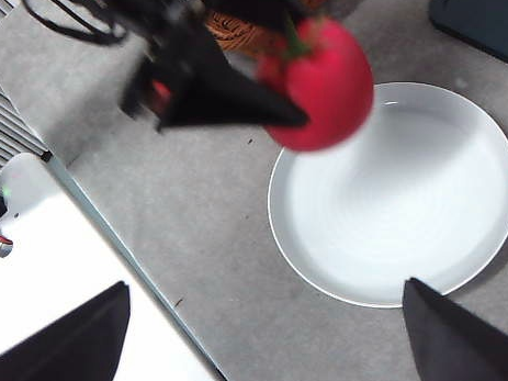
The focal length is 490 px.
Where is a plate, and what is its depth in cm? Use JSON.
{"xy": [424, 212], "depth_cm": 36.9}
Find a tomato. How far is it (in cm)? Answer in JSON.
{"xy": [322, 83], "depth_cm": 27.3}
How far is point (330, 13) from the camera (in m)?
0.494
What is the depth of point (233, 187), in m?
0.447
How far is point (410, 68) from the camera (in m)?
0.431
